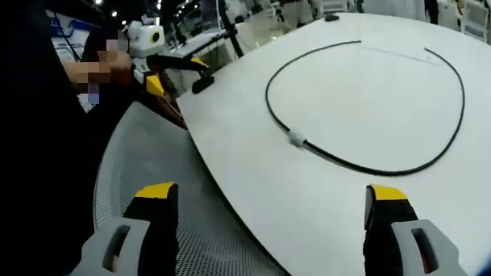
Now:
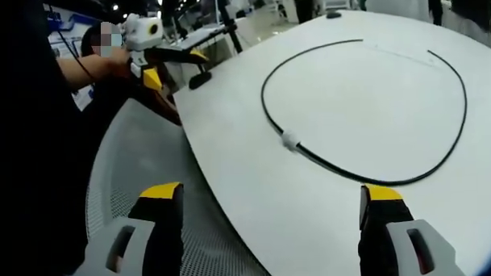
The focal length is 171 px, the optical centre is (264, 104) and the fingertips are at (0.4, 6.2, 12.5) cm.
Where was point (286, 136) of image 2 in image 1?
[292, 134]
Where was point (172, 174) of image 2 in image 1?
[180, 177]
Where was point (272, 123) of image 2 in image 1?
[278, 122]
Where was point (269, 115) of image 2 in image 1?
[275, 115]
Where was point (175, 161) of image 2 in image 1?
[182, 164]
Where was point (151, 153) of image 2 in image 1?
[159, 156]
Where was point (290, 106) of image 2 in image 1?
[294, 105]
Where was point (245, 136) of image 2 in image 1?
[252, 136]
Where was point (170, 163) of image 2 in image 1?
[178, 165]
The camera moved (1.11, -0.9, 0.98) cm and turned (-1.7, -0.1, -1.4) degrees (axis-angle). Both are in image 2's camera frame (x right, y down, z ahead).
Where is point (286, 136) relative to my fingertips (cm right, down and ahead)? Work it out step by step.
Match in image 1: (292, 134)
Lens distortion: small
Corrected for the turn = (292, 134) rotated by (1.7, 0.1, 1.4) degrees = (291, 129)
Disparity in y = 129 − 136 = -7 px, too small to triangulate
Depth ≈ 26.9 cm
Right of the camera = (x − centre x) × depth / focal length = (286 − 264) × 26.9 / 171 = 3.5 cm
Down from the camera = (y − centre y) × depth / focal length = (136 − 104) × 26.9 / 171 = 5.0 cm
From the fingertips = (right, down, depth) − fingertips = (3.5, 5.0, 26.9) − (0.4, 6.2, 12.5) = (3.1, -1.2, 14.4) cm
If I closed now, would that point be between the fingertips? no
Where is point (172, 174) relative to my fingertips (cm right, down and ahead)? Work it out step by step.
Match in image 1: (180, 177)
Lens distortion: too large to triangulate
Depth ≈ 26.6 cm
Right of the camera ≈ -17.3 cm
Down from the camera ≈ 13.1 cm
From the fingertips = (right, down, depth) − fingertips = (-17.3, 13.1, 26.6) − (0.4, 6.2, 12.5) = (-17.7, 6.9, 14.1) cm
If I closed now, would that point be between the fingertips? no
